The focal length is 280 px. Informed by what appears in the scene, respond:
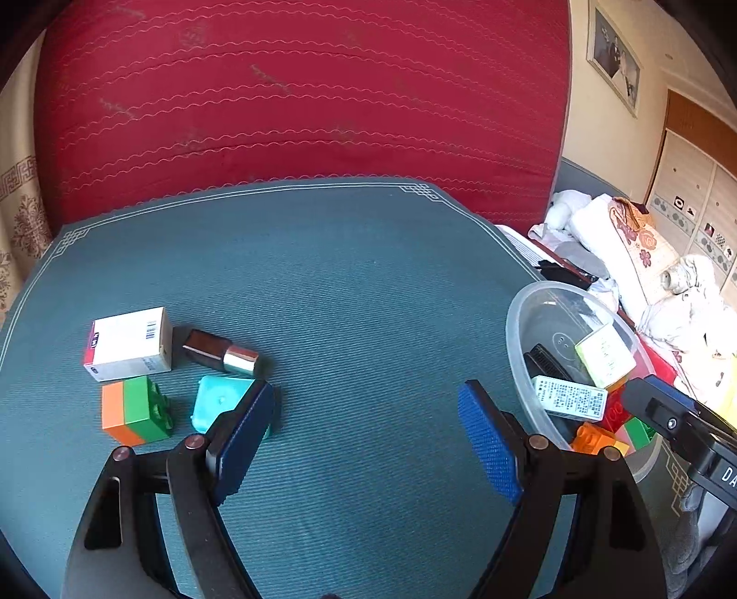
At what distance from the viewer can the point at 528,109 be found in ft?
2.177

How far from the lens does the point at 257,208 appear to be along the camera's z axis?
0.366 meters

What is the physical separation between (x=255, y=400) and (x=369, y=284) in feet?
0.636

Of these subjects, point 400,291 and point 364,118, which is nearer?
point 400,291

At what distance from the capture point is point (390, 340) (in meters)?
0.227

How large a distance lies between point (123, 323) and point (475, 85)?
2.815ft

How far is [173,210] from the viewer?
0.342 meters

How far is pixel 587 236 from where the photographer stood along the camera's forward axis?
2.831 feet

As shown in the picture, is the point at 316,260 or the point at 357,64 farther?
the point at 357,64

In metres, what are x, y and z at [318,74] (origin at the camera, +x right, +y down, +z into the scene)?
(-0.095, -0.445, 0.421)

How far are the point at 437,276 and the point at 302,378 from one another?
0.187 meters

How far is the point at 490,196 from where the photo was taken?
79.6 centimetres

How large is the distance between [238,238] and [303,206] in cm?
11.9

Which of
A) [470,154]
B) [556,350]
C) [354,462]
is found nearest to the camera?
[354,462]

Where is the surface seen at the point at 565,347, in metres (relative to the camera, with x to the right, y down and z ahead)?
(0.204, 0.047, 0.238)

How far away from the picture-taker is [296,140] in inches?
19.17

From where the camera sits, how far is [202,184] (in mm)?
447

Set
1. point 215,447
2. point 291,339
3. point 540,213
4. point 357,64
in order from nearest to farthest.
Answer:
1. point 215,447
2. point 291,339
3. point 357,64
4. point 540,213

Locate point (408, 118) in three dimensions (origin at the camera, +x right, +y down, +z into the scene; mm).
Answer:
(95, -416, 554)

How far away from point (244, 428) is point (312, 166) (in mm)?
559

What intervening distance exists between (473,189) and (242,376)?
0.795 meters

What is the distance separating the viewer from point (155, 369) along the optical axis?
0.158 metres
